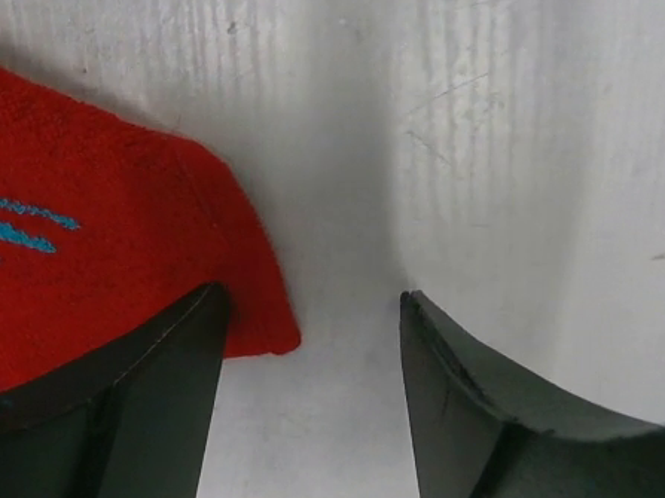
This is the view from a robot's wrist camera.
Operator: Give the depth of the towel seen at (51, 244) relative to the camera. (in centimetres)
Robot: 14.0 cm
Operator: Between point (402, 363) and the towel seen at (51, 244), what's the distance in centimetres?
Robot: 9.3 cm
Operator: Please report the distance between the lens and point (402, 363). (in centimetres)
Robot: 15.5 cm
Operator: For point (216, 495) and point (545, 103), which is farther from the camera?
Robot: Point (216, 495)
